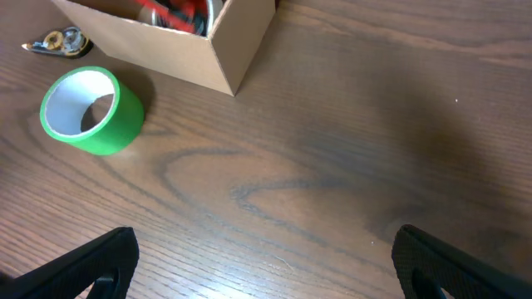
Figure out the distance from the fingertips to the box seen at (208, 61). I need it in mm. Reply in plain English.
Measured from the fingertips, the box is 208 millimetres away.

How far left or right of the fingertips is the green roll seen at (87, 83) in mm? Reply in plain English.
The left/right gap between the gripper fingers and the green roll measures 205 millimetres to the left.

Would the jaws have to travel up or down in the wrist-cam image to be aimed directly at the green roll? Reply in plain English.
As shown by the wrist cam, the gripper reaches the green roll in aim by moving up.

remaining fingertip advance to the green roll in mm? Reply in plain English.
The fingertips would draw level with the green roll after a forward move of 239 millimetres.

